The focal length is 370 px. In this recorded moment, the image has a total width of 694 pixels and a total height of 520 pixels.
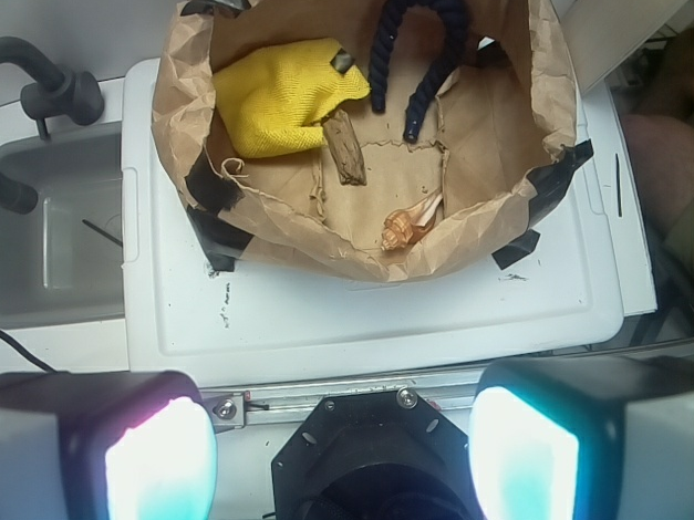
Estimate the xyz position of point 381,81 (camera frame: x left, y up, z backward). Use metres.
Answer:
(-0.028, 0.144, -0.293)

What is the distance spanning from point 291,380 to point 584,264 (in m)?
0.260

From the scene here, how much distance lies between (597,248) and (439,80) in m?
0.191

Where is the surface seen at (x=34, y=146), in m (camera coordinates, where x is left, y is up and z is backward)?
(0.323, 0.119, -0.340)

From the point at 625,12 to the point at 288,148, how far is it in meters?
0.261

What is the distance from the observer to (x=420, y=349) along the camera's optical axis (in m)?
0.292

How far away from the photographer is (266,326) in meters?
0.294

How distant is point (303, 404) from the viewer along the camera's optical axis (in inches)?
11.31

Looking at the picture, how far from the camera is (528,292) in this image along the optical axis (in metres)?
0.300

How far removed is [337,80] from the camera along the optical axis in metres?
0.286

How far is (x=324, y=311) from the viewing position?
296mm

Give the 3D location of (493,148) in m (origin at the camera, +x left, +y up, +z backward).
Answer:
(-0.119, 0.090, -0.298)

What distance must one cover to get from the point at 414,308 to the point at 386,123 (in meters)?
0.157

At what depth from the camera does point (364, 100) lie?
0.312 metres

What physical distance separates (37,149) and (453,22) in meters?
0.407

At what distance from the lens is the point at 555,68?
0.650ft

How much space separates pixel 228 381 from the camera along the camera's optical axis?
289mm

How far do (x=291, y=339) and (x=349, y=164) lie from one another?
14.7 centimetres
